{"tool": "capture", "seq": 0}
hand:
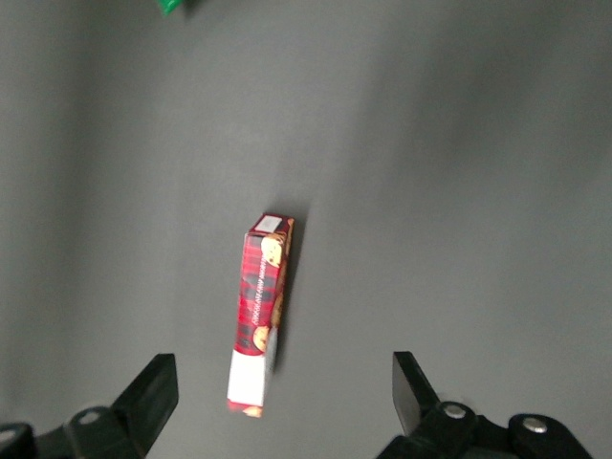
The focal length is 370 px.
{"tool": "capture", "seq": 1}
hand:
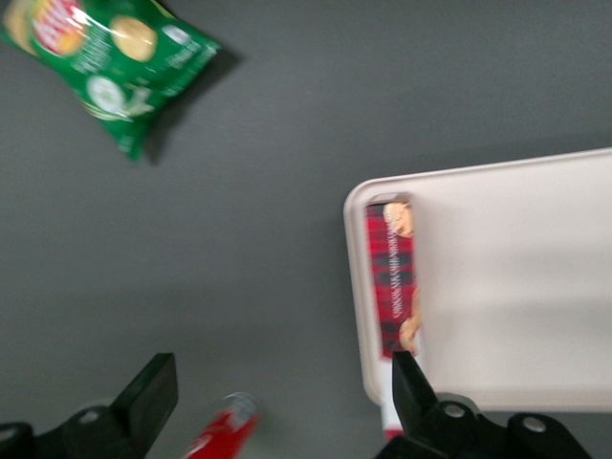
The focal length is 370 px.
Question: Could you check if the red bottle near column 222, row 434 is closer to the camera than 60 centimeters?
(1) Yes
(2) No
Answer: (1)

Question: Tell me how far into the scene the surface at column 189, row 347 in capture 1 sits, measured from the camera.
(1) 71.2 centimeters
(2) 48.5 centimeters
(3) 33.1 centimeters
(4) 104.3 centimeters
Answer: (2)

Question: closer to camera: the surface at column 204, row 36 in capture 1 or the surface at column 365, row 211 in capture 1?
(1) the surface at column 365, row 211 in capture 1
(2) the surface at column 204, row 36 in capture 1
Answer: (1)

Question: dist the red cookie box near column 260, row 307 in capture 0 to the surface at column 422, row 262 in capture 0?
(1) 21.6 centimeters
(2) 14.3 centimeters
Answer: (1)

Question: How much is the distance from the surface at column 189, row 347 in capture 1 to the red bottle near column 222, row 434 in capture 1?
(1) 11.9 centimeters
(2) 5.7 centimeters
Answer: (1)

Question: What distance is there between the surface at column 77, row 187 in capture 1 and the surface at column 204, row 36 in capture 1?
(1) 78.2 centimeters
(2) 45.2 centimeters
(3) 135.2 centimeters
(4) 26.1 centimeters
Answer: (4)

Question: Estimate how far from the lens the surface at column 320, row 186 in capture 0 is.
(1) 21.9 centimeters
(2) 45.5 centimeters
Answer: (2)

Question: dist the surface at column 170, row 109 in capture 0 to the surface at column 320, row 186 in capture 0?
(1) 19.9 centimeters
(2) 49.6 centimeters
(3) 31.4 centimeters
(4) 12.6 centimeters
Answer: (1)

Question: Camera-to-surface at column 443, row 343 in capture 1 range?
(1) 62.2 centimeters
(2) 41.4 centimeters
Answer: (2)

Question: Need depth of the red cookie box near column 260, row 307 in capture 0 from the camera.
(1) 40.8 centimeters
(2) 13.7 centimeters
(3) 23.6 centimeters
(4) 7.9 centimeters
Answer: (1)

